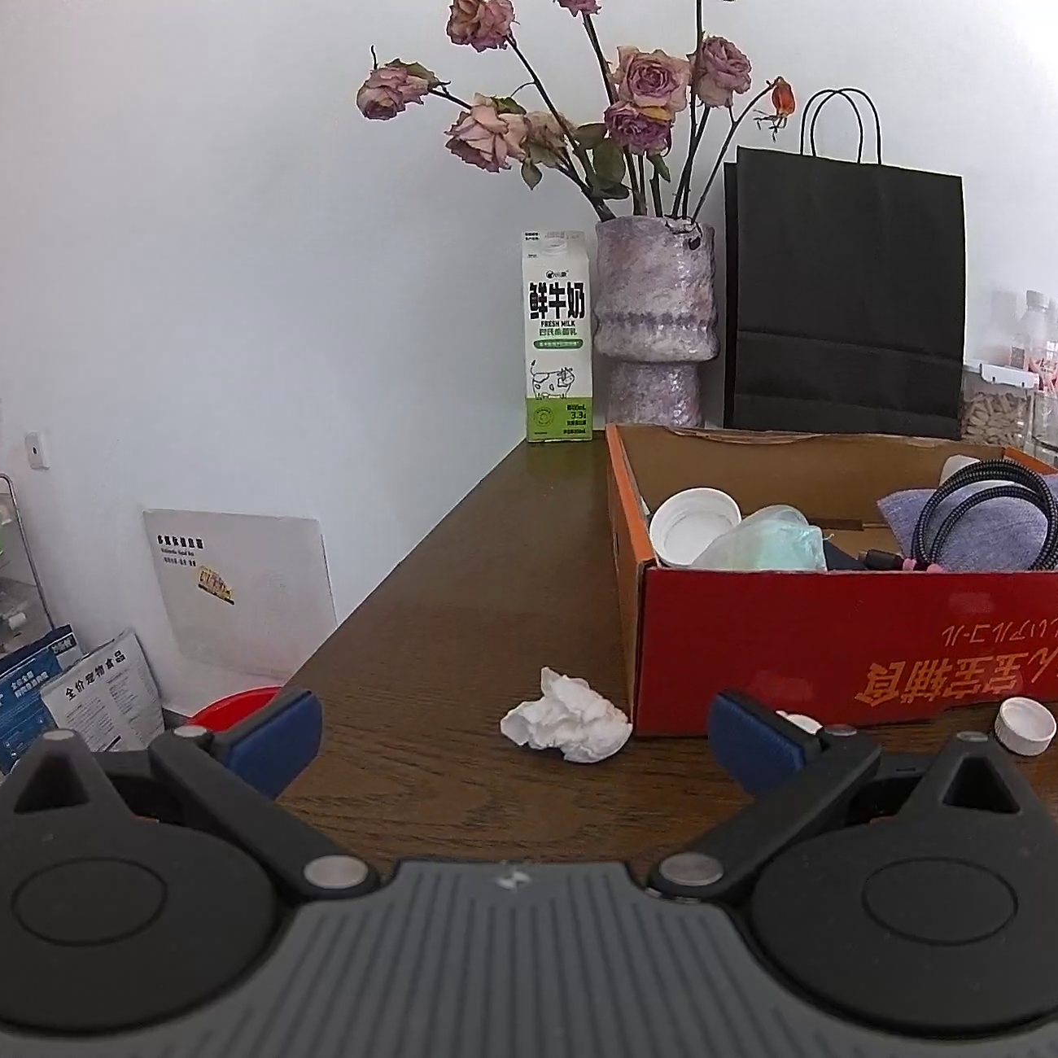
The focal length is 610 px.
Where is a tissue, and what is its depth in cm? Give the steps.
Position in the image: (572, 718)
Edges: (536, 700), (606, 758)
Span in the image = √((606 - 536)² + (758 - 700)²) = 91 px
True span ≈ 3.3 cm
Distance = focal length × true span / span in the image = 610 × 3.3 / 91 = 22.1 cm
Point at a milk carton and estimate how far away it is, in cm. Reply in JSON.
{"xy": [554, 259], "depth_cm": 58.8}
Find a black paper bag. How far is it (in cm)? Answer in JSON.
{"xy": [844, 255], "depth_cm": 49.7}
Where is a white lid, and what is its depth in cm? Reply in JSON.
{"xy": [690, 519], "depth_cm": 26.7}
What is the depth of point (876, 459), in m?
0.378
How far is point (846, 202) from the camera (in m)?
0.478
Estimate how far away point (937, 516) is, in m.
0.273
